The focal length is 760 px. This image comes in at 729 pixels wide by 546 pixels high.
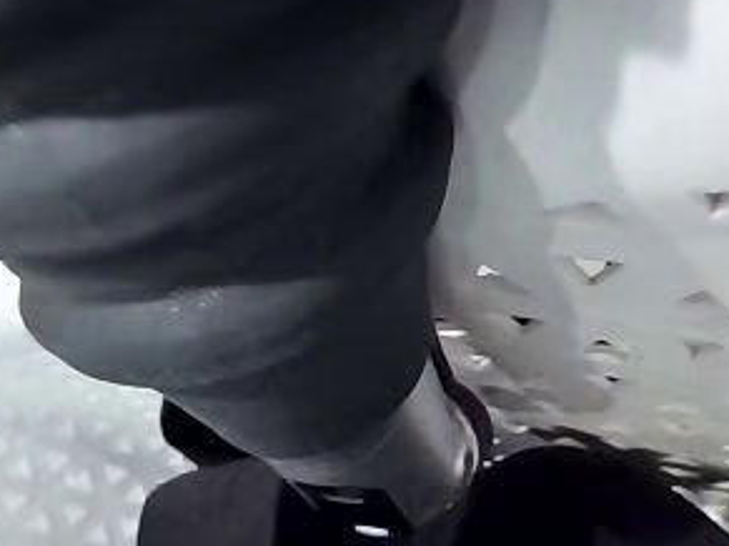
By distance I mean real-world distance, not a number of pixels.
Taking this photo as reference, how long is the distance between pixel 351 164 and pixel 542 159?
0.088 feet

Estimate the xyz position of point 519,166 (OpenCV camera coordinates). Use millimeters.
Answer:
(17, -11, 86)

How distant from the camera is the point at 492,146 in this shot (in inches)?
3.33

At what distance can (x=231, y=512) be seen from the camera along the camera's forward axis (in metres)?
0.112

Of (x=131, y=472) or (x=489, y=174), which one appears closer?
(x=489, y=174)

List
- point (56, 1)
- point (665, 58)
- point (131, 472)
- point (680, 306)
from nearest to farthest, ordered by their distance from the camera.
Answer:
point (56, 1) → point (665, 58) → point (680, 306) → point (131, 472)

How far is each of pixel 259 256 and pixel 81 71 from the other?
0.020 meters

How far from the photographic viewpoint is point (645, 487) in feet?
0.380

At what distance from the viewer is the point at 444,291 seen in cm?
10.2

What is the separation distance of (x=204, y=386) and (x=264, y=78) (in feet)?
0.102

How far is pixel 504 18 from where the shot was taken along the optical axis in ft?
0.248

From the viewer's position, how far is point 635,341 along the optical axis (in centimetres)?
10.6

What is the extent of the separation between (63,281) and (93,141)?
0.63 inches

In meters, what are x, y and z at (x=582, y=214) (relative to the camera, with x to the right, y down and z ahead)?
(0.025, -0.007, 0.088)

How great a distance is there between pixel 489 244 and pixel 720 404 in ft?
0.166

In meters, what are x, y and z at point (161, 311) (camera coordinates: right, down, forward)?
(-0.018, 0.004, 0.070)

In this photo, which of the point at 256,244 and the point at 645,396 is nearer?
the point at 256,244

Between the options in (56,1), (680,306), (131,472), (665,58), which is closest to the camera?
(56,1)

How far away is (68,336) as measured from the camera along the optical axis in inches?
2.94

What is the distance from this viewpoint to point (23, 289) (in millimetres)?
75

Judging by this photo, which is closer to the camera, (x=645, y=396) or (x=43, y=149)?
(x=43, y=149)

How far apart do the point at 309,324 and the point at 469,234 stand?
2.8 cm

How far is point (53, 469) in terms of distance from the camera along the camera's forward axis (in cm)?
18.0
